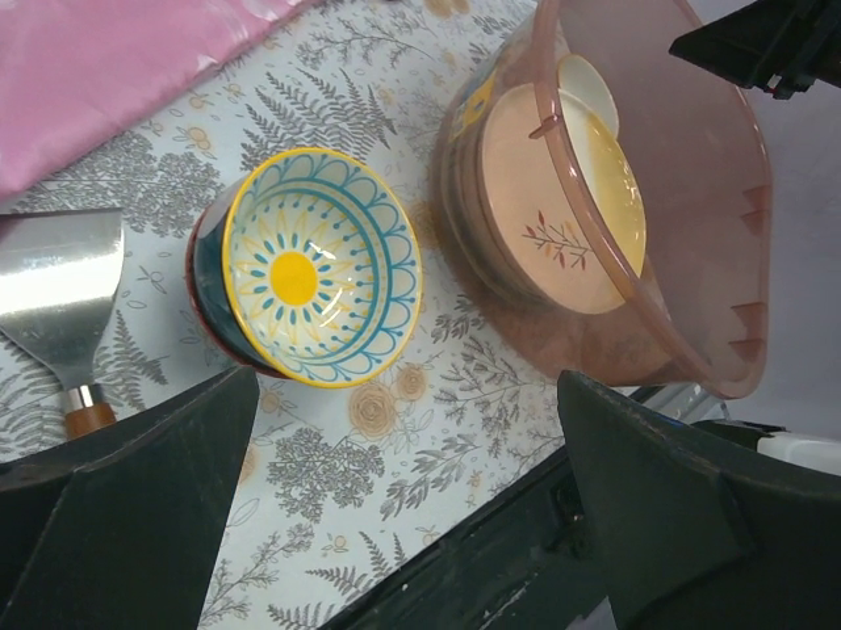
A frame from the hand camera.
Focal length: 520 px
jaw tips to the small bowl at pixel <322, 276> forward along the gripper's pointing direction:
136 millimeters
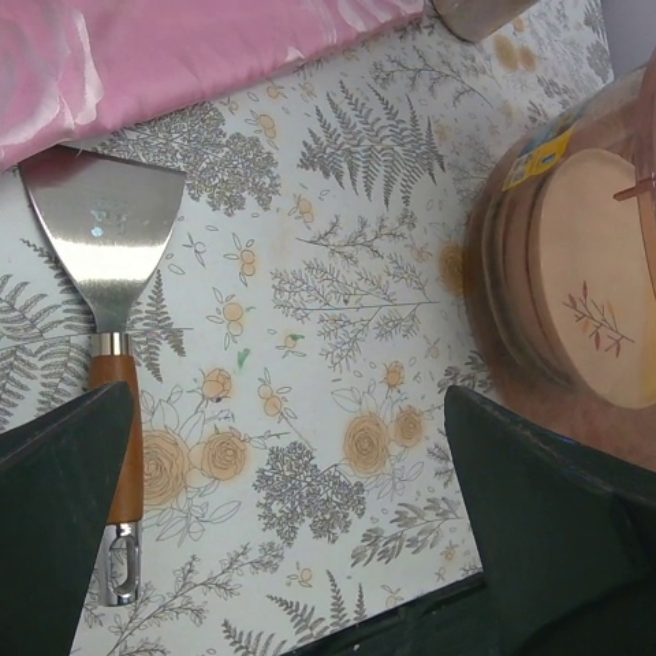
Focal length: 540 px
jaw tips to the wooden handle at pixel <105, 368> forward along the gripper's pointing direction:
66 millimeters
